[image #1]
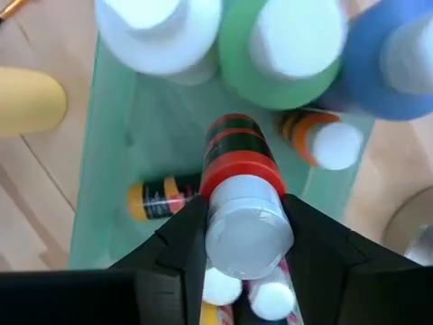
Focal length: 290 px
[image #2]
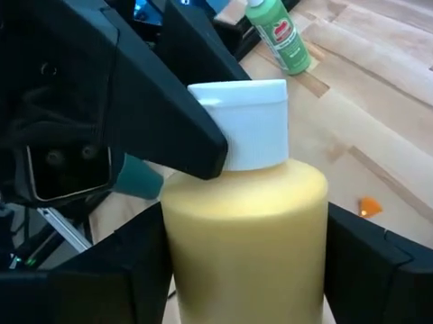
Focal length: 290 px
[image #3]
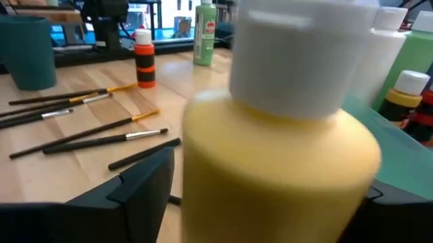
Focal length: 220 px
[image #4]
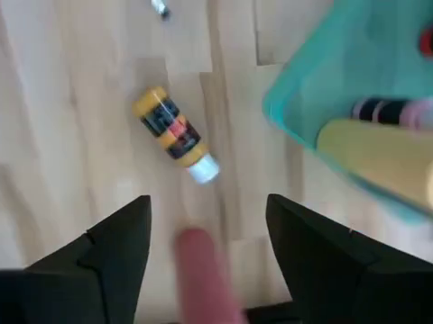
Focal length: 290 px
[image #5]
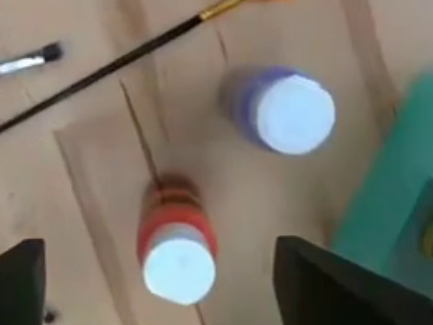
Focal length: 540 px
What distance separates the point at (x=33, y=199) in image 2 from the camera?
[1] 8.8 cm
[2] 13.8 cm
[2] 13.8 cm
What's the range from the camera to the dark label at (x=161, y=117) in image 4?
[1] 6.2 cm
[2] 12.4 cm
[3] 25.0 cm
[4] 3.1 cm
[3] 25.0 cm
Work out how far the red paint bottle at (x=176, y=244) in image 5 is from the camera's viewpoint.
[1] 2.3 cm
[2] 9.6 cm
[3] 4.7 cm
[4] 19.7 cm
[4] 19.7 cm
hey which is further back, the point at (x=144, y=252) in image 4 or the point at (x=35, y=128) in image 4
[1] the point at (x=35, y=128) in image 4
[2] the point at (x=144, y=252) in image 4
[1] the point at (x=35, y=128) in image 4
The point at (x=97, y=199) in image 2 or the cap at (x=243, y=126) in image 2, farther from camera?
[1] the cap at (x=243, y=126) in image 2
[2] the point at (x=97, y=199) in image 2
[2] the point at (x=97, y=199) in image 2
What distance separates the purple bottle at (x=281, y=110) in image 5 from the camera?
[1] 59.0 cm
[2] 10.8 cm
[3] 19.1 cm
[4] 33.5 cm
[3] 19.1 cm
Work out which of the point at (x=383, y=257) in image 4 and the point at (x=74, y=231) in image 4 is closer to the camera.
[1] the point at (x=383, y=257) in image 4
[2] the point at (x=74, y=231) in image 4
[1] the point at (x=383, y=257) in image 4
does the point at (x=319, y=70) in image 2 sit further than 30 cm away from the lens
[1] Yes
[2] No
[1] Yes
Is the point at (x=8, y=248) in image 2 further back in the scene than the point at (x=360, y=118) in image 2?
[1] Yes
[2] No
[1] Yes
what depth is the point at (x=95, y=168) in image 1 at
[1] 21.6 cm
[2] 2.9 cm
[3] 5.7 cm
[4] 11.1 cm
[1] 21.6 cm
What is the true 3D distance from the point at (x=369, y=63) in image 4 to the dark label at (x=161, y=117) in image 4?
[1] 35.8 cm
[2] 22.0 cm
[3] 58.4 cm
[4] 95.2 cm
[2] 22.0 cm
